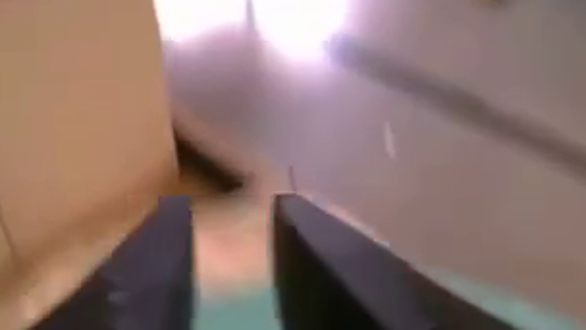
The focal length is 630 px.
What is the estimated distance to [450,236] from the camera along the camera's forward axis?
1654 millimetres

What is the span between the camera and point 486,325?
0.226 feet

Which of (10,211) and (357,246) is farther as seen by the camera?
(10,211)

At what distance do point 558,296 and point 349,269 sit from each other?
1.586m

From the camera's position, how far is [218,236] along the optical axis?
0.393 meters

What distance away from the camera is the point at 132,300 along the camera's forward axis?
6.7 centimetres

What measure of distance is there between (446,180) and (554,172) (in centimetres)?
29.4

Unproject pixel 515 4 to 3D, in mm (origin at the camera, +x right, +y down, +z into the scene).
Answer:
(861, -637, 2593)

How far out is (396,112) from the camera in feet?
6.690

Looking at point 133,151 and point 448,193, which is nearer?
point 133,151

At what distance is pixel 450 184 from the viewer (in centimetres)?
180.2

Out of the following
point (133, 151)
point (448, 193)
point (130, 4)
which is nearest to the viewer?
point (130, 4)

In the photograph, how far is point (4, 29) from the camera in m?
0.317

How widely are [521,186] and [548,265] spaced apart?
272 mm

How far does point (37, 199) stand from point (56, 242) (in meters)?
0.046

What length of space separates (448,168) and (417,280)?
181.9 centimetres

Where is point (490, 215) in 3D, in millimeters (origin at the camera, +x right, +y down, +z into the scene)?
(491, 122, 1719)

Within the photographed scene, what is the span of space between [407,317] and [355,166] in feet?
5.838

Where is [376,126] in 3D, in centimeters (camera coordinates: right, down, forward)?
(24.6, -12.2, 198.5)

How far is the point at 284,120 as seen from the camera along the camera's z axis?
6.551 feet

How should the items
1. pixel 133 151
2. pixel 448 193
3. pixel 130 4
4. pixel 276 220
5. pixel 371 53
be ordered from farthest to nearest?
pixel 371 53 → pixel 448 193 → pixel 133 151 → pixel 130 4 → pixel 276 220

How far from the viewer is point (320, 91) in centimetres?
212.2
